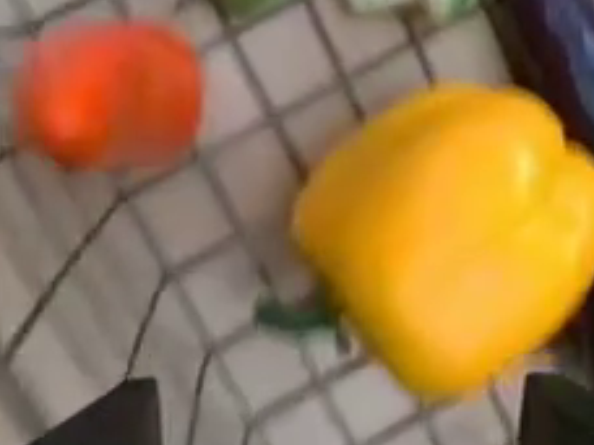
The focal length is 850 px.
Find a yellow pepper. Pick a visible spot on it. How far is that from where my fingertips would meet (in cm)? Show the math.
Where the fingertips would meet: at (328, 426), depth: about 10.9 cm
Yellow pepper: at (452, 212), depth: about 20.6 cm
Ahead = object depth - fingertip depth = 20.6 - 10.9 = 9.7 cm
Right of the fingertips: about 3.9 cm
Down from the fingertips: about -3.6 cm
Total distance = sqrt(ahead^2 + right^2 + down^2) = sqrt(9.7^2 + 3.9^2 + (-3.6)^2) = 11.1 cm
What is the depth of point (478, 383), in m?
0.221
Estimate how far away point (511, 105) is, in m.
0.215
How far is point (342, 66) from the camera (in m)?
0.265
